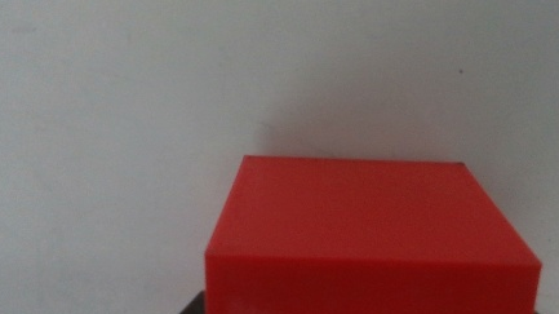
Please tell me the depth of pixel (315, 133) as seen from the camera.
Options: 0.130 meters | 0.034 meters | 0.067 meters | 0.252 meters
0.130 meters
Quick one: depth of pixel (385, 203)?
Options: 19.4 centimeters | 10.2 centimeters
10.2 centimeters
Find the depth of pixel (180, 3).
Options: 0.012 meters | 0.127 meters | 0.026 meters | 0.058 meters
0.127 meters
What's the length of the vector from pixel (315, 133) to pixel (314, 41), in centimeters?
2.0 centimeters.
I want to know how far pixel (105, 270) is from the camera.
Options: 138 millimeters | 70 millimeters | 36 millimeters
138 millimeters
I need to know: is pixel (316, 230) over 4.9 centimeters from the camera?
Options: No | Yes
Yes
